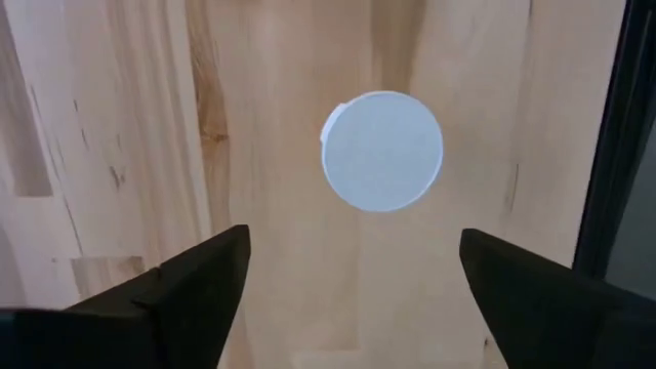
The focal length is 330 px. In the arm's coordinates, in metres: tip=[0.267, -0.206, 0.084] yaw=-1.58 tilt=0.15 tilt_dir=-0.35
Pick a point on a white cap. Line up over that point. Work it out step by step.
White cap: pixel (381, 133)
Where the gripper would land: (341, 190)
Error right in the image ≈ 0.011 m
Error up in the image ≈ 0.035 m
Image right, in the arm's axes = (cos(yaw), sin(yaw)) = (cos(-1.58), sin(-1.58)) = (-0.009, -1.000)
Image up, in the arm's axes = (-sin(yaw), cos(yaw)) = (1.000, -0.009)
Move = error right × image right + error up × image up = 0.011 × (-0.009, -1.000) + 0.035 × (1.000, -0.009) = (0.035, -0.011) m
Target = tip + move = (0.267, -0.206) + (0.035, -0.011) = (0.302, -0.217) m
Distance to move = √(0.035² + (-0.011)²) = 0.037 m
Lined up to begin with (within 0.02 m)? 0.037 ≥ 0.02, so no
